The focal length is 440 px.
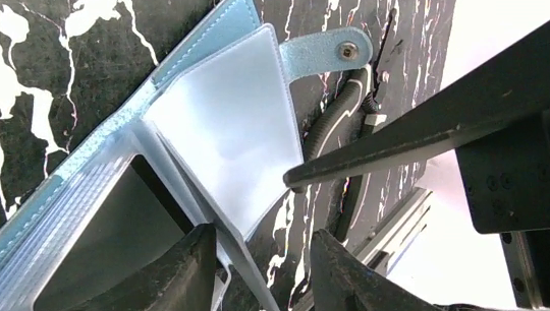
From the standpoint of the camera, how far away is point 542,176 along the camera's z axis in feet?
0.487

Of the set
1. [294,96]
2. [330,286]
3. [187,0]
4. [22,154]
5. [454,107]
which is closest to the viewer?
[330,286]

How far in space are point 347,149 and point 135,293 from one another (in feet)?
0.304

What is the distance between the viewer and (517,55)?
0.417 feet

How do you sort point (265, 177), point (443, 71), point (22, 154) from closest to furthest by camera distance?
point (22, 154) → point (265, 177) → point (443, 71)

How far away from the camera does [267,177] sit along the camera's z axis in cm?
20.4

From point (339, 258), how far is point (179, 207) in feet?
0.260

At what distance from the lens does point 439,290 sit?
0.659m

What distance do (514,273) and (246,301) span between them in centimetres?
13.5

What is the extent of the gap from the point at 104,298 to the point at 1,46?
6.9 cm

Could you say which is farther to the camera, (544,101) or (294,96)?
(294,96)

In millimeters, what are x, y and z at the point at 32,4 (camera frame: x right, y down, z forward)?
(-61, -38, 112)

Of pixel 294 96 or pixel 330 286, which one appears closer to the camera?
pixel 330 286

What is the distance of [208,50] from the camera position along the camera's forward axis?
0.162 meters

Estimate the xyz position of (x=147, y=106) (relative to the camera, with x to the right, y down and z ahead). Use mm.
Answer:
(-42, -16, 144)

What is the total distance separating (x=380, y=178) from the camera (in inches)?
16.34

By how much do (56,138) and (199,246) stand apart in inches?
2.03

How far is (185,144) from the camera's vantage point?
0.158 m

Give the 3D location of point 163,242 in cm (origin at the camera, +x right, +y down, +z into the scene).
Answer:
(-4.3, 3.4, 16.7)

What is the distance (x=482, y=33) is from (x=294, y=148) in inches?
16.68

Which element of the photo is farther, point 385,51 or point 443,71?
point 443,71

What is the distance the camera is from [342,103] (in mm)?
279

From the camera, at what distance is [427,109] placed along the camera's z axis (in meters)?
0.143
